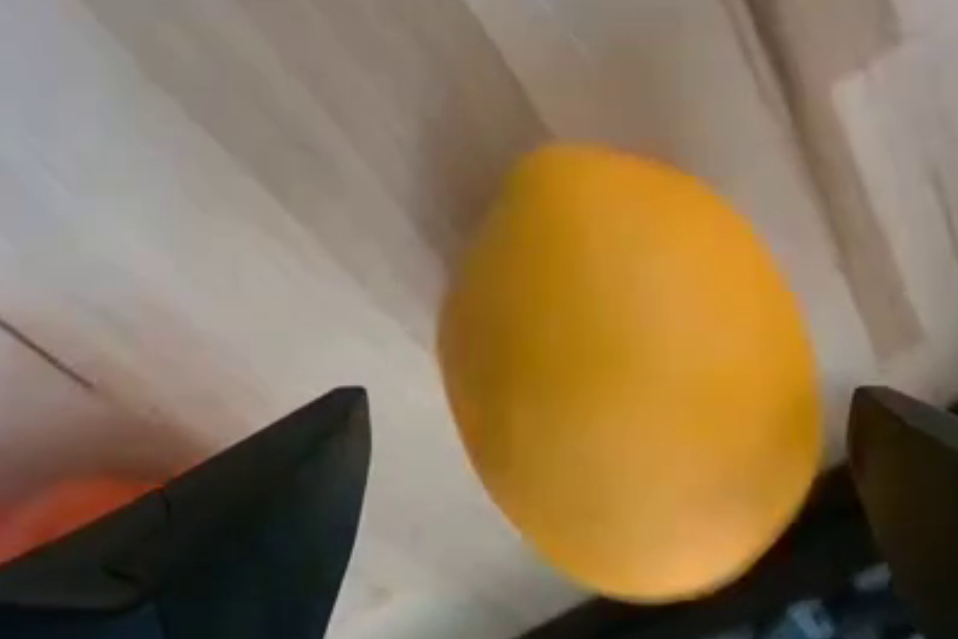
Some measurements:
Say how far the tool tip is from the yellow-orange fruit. About 1.2 centimeters straight-line.
